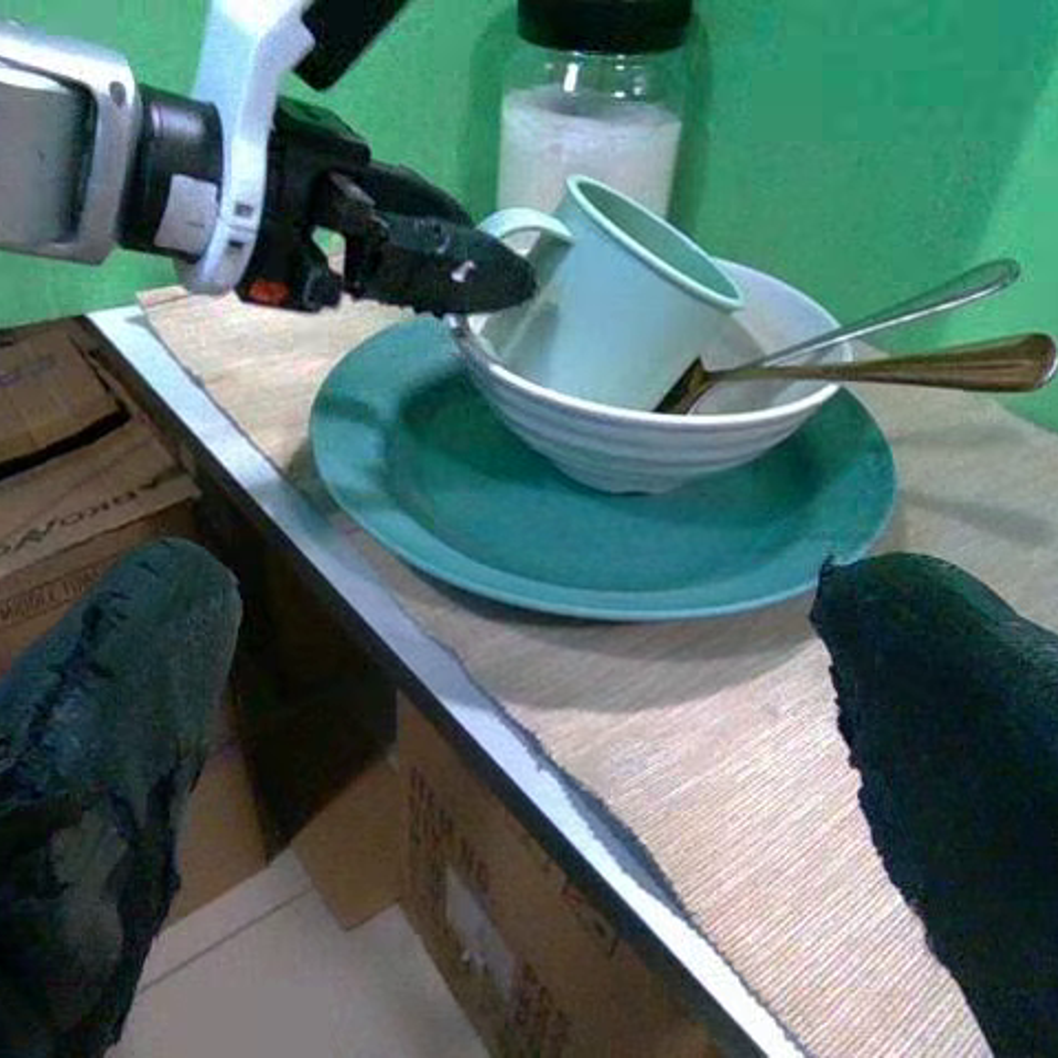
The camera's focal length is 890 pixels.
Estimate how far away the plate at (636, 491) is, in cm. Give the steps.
Actual size ≈ 20.4 cm
Endpoints: (311, 434), (879, 535)
Apparent size = √((879 − 311)² + (535 − 434)²) = 577 px
Depth = focal length × actual size ÷ apparent size = 890 × 20.4 ÷ 577 = 31.5 cm
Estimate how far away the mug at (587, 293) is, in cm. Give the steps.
Actual size ≈ 8.9 cm
Endpoints: (495, 216), (682, 373)
Apparent size = √((682 − 495)² + (373 − 216)²) = 244 px
Depth = focal length × actual size ÷ apparent size = 890 × 8.9 ÷ 244 = 32.5 cm
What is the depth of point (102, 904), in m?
0.07
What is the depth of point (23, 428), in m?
0.71
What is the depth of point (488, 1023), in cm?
78.2
